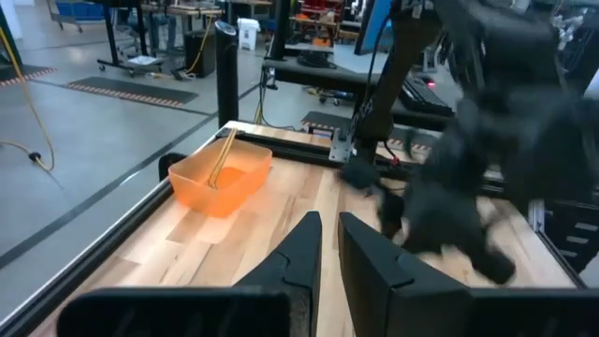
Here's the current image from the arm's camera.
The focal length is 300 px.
Q: Sideways move to line up with the orange bin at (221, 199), please. (Unit: cm) Roughly is fine.
A: left by 15
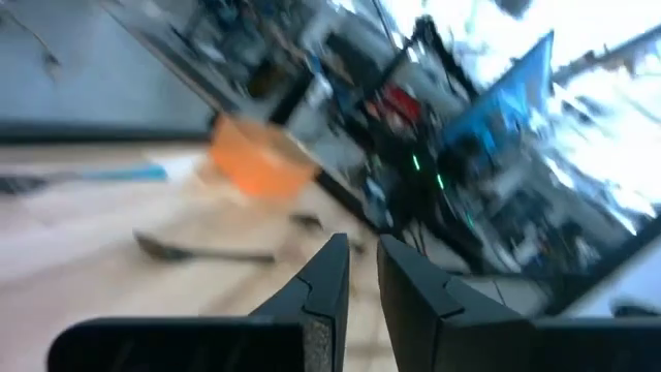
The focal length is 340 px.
Q: Sideways move to line up with the orange bin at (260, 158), please. (Unit: cm) Roughly is fine.
A: left by 12
